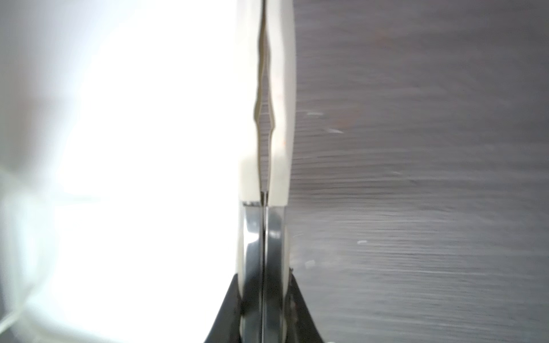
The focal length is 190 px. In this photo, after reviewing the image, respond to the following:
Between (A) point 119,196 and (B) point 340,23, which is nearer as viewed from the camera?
(B) point 340,23

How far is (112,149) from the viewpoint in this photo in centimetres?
15.8

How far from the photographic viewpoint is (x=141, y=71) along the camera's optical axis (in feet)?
0.479

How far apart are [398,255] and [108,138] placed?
244 millimetres

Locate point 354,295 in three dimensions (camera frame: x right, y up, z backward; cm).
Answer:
(7.4, -9.1, -15.3)

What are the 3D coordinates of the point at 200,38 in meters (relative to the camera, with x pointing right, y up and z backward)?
(-0.044, 0.090, -0.137)

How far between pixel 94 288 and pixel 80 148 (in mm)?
124

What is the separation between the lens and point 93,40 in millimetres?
147

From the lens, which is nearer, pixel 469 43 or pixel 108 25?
pixel 469 43

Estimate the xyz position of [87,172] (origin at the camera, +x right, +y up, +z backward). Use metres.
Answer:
(-0.149, 0.001, -0.165)

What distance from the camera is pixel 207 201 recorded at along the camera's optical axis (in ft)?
0.505

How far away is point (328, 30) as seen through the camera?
131 millimetres

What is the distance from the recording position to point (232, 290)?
2.63 inches

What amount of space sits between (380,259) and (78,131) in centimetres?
26.2

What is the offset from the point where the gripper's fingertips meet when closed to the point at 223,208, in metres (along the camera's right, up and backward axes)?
(-0.030, 0.024, -0.059)

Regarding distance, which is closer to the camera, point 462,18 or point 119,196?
point 462,18

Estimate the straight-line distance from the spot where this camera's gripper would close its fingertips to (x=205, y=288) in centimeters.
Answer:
9.6

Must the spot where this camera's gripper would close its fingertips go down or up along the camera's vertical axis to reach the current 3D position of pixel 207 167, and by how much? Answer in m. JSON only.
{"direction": "up", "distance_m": 0.055}

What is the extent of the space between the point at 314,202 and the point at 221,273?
0.096 metres

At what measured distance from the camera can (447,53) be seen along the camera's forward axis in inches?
4.85

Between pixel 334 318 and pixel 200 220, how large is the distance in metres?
0.134

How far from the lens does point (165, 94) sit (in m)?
0.146

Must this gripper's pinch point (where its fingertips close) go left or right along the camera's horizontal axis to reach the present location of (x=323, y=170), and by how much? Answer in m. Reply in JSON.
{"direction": "right", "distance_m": 0.047}

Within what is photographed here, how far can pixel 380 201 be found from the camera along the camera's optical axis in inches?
5.55

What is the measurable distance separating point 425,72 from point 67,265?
13.09 inches
